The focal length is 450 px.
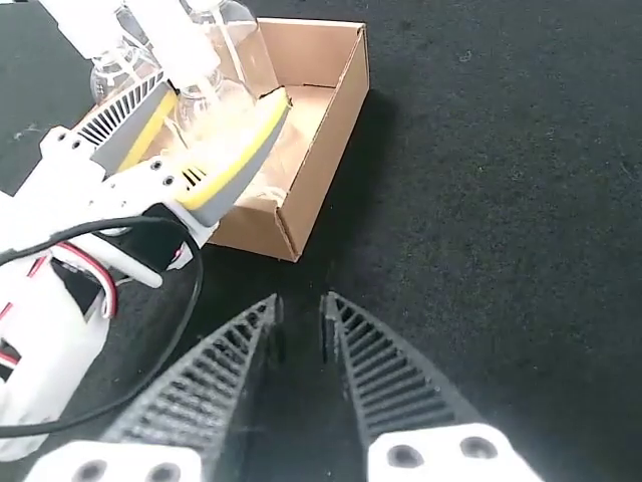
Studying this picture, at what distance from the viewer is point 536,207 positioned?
247mm

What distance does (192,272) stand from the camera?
0.27 metres

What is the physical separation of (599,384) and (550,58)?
0.21 meters

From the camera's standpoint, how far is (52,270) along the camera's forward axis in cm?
17.4

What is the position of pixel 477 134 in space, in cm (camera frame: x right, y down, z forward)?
(10.0, -6.3, 27.9)

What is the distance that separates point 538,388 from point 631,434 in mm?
38

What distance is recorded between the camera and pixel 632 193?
0.791ft

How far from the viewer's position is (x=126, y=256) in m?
0.18

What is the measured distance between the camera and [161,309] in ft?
0.84

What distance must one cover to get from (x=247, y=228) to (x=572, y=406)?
0.17 meters

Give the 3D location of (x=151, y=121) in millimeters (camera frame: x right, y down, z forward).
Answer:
(-79, -56, 222)

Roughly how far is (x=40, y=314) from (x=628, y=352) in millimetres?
244

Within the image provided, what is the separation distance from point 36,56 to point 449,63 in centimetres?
36.1

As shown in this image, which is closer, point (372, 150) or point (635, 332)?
point (635, 332)

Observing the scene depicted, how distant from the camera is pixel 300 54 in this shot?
1.033 feet

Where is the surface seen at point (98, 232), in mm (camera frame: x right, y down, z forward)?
(-83, -2, 175)

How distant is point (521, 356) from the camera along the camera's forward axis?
0.688 ft

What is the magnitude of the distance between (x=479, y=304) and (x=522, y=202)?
6.6cm

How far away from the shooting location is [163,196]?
18.2 cm
